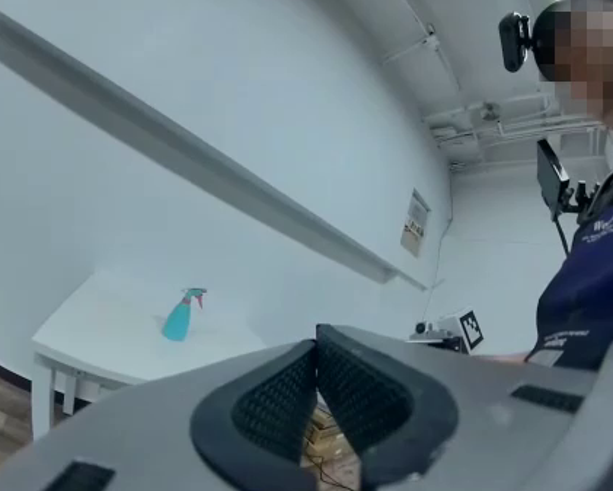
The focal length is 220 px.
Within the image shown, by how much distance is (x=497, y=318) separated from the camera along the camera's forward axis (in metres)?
1.683

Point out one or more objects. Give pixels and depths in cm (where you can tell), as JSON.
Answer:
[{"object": "table", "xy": [104, 327]}, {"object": "bottle", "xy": [181, 316], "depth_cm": 71.6}]

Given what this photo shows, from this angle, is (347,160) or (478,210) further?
(478,210)

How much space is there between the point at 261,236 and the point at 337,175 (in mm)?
580

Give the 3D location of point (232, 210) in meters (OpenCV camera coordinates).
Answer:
(-0.387, -0.177, 1.102)

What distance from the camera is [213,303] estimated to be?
109.3 centimetres

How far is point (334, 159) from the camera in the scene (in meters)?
1.248

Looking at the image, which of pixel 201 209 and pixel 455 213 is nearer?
pixel 201 209

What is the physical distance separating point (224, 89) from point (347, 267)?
1392mm

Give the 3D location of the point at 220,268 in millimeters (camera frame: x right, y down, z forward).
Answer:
(-441, 126, 1100)

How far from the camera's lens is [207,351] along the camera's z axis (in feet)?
2.405

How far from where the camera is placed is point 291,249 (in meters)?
1.351

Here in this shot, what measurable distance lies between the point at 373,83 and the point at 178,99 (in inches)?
56.57

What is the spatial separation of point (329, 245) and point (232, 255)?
2.254ft

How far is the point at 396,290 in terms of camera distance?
2018mm

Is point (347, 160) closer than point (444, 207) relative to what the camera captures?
Yes

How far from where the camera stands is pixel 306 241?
1412 millimetres

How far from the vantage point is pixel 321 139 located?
1.174 metres
